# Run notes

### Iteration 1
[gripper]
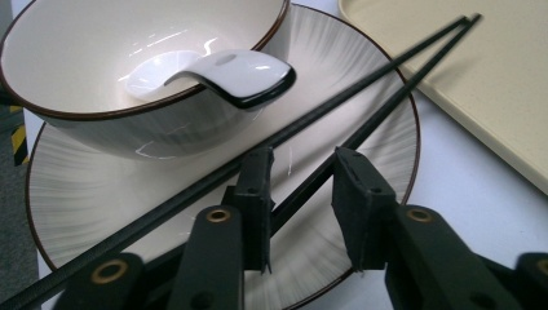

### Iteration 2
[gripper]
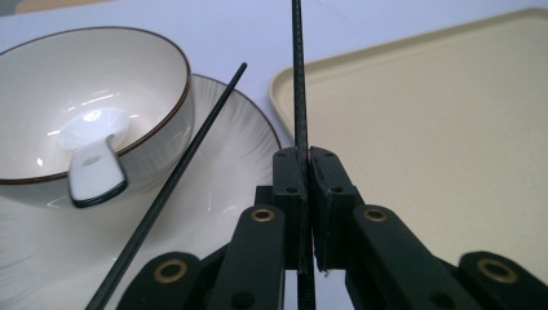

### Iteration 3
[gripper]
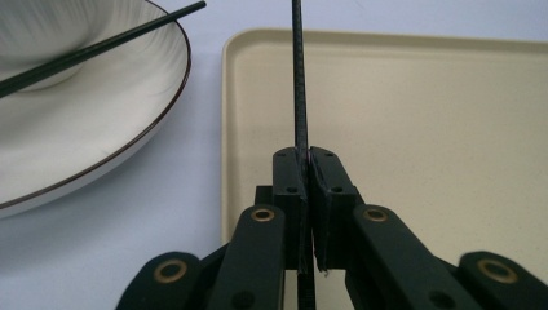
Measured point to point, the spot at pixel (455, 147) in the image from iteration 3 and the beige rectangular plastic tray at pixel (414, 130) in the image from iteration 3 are 3 cm apart.
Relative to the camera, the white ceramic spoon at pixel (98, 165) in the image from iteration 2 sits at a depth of 10 cm.
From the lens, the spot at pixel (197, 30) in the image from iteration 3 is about 23 cm away.
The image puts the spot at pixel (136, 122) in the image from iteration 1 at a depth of 9 cm.
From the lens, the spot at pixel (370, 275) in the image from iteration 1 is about 12 cm away.
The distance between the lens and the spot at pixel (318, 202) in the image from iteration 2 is 8 cm.
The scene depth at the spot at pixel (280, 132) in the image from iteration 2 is 22 cm.
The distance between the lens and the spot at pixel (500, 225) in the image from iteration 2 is 18 cm.
